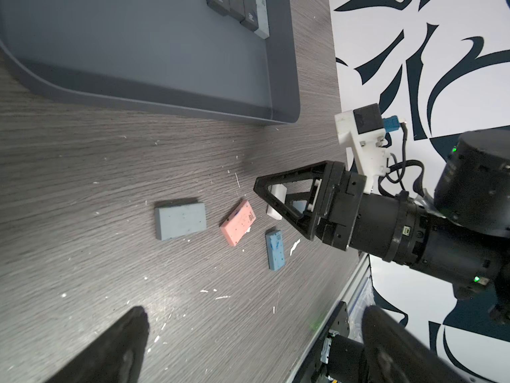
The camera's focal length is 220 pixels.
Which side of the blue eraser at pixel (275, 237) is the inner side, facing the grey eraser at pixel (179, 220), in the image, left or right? Left
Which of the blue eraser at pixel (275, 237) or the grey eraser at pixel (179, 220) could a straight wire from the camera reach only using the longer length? The blue eraser
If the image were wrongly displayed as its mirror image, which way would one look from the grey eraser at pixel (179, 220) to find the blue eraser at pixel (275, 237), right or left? Left
